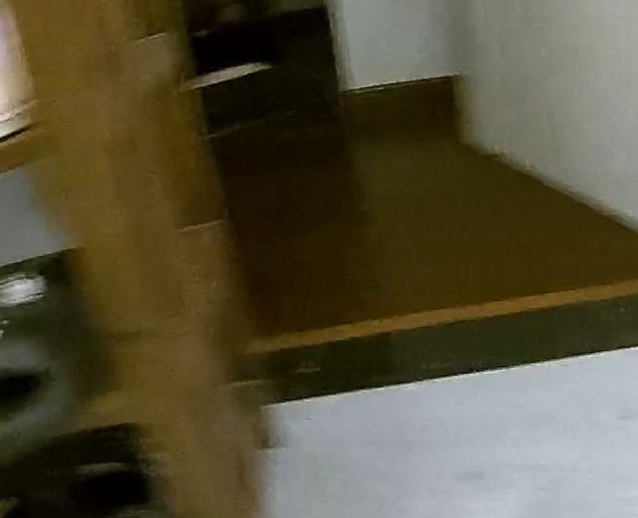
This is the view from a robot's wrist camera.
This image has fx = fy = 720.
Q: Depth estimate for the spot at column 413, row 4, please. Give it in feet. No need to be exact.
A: 6ft or so.
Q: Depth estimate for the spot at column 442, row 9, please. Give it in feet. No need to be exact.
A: 6ft or so.
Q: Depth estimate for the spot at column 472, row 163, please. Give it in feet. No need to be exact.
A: 5ft or so.
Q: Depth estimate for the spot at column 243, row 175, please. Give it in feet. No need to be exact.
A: 6ft or so.
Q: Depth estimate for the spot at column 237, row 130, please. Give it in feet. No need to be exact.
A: 6ft or so.
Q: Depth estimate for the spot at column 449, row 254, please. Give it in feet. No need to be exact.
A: 4ft or so.
